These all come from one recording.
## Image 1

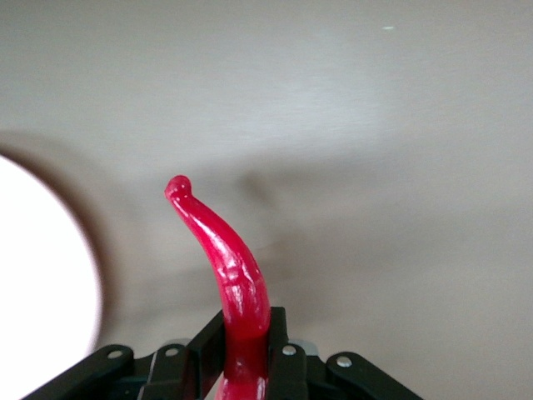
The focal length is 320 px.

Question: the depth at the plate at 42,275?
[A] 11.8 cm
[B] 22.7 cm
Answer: B

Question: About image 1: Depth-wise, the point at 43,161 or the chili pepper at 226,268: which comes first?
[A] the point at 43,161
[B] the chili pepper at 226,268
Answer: B

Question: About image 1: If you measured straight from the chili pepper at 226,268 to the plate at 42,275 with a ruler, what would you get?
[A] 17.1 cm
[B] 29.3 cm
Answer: A

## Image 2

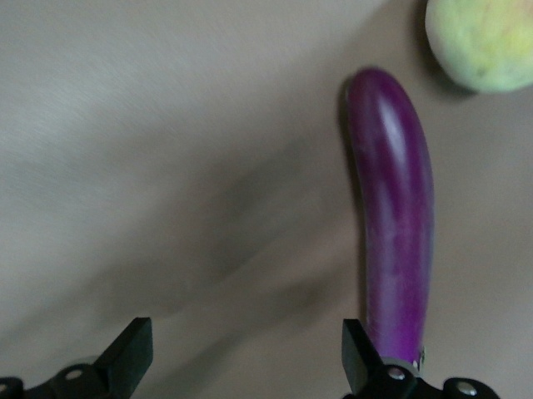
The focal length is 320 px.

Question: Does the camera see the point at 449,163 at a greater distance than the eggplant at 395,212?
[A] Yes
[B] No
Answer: A

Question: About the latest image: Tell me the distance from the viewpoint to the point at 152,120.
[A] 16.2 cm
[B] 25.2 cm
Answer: A

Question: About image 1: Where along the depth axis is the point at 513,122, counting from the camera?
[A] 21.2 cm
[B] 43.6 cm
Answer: A

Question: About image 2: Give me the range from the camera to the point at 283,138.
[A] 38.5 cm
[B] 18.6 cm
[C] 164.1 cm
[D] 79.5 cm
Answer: B

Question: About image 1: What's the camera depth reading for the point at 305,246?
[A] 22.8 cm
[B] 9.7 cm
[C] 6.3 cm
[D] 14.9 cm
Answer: A

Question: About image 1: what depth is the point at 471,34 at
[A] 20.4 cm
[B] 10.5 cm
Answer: A

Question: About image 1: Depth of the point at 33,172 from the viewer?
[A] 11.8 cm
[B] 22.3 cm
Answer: B

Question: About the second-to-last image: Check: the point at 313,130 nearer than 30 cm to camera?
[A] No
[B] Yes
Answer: B

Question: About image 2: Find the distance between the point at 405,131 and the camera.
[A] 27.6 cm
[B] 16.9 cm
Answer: B

